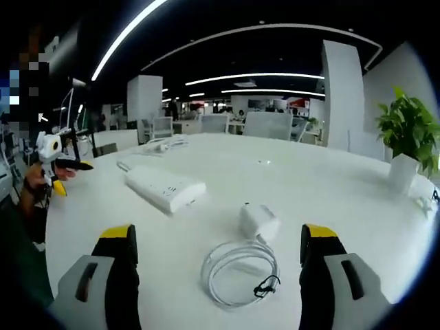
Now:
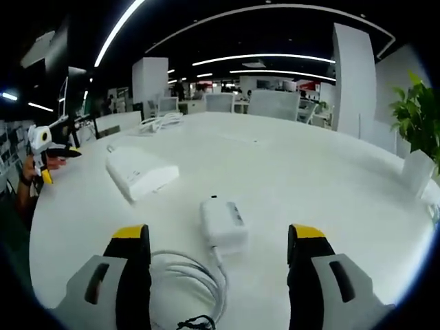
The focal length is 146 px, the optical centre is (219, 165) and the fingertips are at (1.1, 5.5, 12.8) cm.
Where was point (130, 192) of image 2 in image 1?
[169, 205]
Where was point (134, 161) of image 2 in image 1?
[161, 178]
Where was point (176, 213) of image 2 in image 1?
[214, 219]
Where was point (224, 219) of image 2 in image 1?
[262, 215]
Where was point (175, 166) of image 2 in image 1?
[203, 183]
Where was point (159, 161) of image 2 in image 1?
[185, 178]
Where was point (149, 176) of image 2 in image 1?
[186, 191]
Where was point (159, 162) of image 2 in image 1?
[185, 179]
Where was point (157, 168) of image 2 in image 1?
[192, 184]
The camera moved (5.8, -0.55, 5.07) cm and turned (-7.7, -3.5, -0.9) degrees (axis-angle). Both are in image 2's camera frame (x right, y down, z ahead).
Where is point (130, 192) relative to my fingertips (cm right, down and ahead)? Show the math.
In image 1: (169, 205)
Lens distortion: too large to triangulate
Depth ≈ 17.3 cm
Right of the camera ≈ -12.4 cm
Down from the camera ≈ 3.8 cm
Offset = (right, down, depth) - fingertips = (-12.4, 3.8, 17.3) - (1.1, 5.5, 12.8) = (-13.5, -1.7, 4.5) cm
Is that point where the fingertips would close? no
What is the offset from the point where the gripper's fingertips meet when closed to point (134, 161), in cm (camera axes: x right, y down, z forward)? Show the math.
In image 1: (161, 178)
Lens distortion: too large to triangulate
Depth ≈ 23.8 cm
Right of the camera ≈ -15.8 cm
Down from the camera ≈ -0.7 cm
Offset = (right, down, depth) - fingertips = (-15.8, -0.7, 23.8) - (1.1, 5.5, 12.8) = (-16.9, -6.2, 11.0) cm
Is that point where the fingertips would close? no
